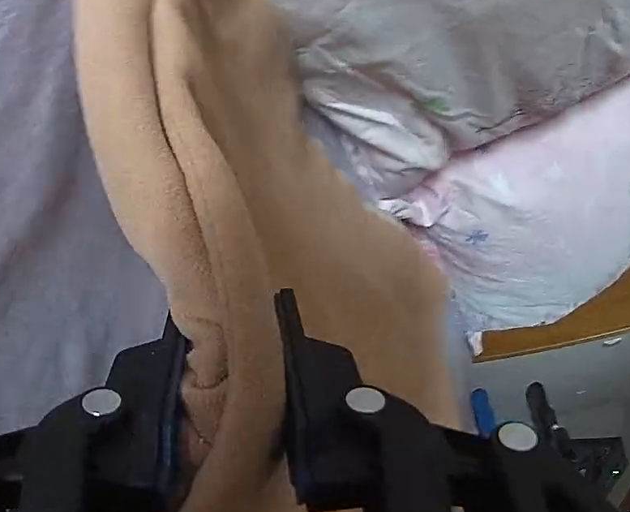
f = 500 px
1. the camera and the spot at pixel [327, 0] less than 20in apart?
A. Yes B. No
A.
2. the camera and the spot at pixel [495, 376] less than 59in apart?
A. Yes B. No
B.
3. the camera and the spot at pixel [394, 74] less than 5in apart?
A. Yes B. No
B.
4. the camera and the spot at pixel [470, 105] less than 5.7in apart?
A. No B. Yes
A.
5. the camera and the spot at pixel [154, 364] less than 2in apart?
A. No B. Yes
A.
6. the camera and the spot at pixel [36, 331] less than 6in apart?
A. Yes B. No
A.
